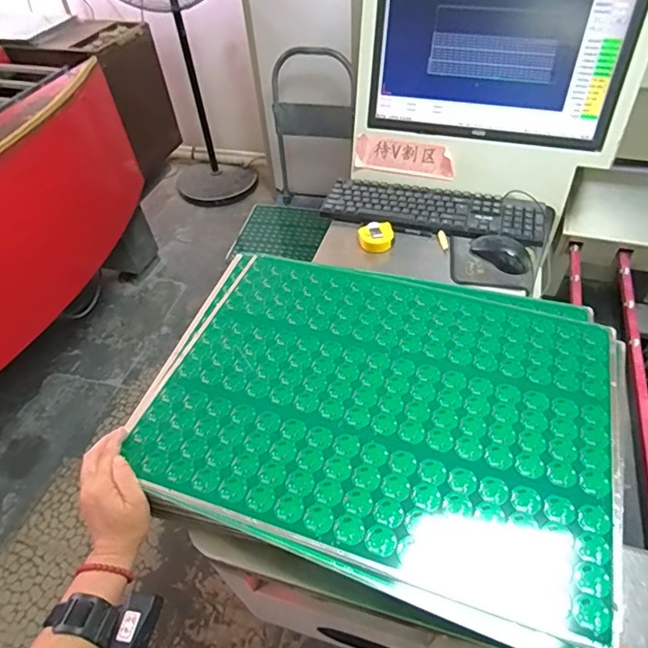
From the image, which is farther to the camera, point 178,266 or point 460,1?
point 178,266

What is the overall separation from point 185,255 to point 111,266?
0.322 metres

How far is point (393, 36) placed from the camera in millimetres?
883

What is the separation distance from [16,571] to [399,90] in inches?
63.88

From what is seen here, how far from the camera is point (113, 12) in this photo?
2145 millimetres

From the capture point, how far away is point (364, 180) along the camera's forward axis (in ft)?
3.288

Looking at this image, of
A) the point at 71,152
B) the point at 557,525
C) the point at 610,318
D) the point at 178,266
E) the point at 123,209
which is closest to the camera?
the point at 557,525

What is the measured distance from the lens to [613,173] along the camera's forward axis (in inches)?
39.37

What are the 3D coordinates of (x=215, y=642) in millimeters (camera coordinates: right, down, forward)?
(-288, 848, 1221)

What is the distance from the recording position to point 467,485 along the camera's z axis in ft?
1.631

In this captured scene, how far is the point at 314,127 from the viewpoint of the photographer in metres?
2.065

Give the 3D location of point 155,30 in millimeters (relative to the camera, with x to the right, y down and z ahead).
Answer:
(-725, -1270, 2127)

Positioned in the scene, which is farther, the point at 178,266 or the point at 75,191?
the point at 178,266

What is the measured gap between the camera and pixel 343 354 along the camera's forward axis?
631 mm

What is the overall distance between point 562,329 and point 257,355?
42.2cm

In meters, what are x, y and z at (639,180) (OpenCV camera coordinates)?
(0.674, -0.304, 0.988)

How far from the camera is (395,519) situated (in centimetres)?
47.6

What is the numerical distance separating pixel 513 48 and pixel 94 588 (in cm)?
100.9

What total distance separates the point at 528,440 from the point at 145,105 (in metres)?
1.797

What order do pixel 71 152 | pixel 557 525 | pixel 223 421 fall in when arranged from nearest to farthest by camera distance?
pixel 557 525 < pixel 223 421 < pixel 71 152

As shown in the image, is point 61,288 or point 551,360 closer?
point 551,360

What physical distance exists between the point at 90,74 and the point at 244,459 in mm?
1426

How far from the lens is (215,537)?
0.541 m
